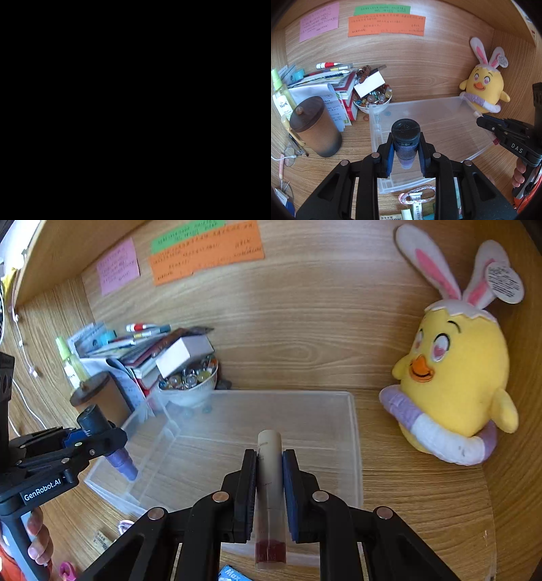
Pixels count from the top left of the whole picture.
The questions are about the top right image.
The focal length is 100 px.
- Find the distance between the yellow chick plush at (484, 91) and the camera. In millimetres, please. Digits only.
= 265
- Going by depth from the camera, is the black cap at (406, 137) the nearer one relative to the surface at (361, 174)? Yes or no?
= No
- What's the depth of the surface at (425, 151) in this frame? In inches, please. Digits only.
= 3.2
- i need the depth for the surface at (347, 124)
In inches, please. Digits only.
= 9.8
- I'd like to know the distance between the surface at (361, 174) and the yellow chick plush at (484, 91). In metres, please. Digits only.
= 0.366
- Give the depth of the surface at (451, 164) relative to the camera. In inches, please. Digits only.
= 2.4
